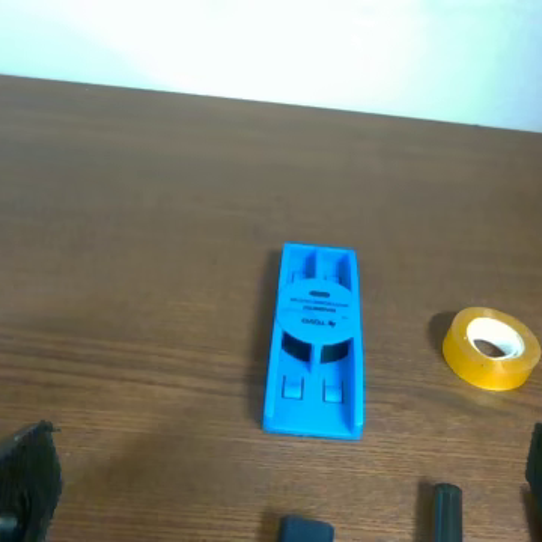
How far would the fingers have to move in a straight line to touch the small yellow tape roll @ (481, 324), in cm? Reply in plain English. Close to 25.3 cm.
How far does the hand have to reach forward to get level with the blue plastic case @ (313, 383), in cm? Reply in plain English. About 15.3 cm.
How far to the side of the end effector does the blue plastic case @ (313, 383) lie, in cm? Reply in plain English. About 0.8 cm right.
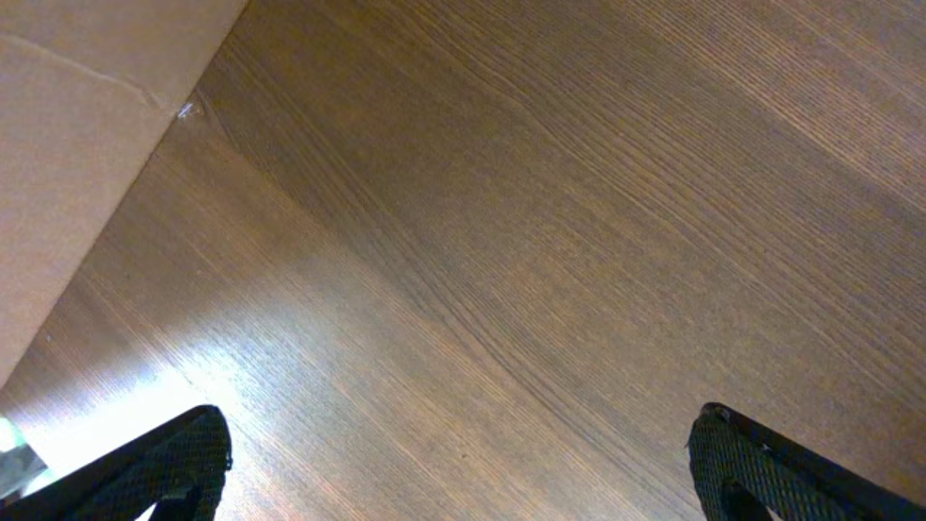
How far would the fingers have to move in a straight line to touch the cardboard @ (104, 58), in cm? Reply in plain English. Close to 43.1 cm.
